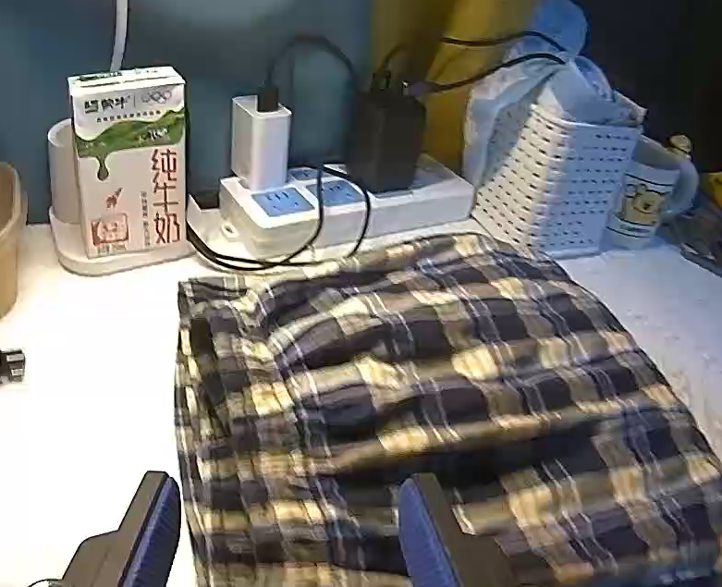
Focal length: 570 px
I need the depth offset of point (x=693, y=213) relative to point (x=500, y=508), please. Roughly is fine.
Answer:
Around 26 cm deeper.
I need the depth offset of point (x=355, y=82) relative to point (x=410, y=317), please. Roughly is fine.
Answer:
Around 12 cm deeper.
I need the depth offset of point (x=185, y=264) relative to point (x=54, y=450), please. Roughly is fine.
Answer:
Around 13 cm deeper.
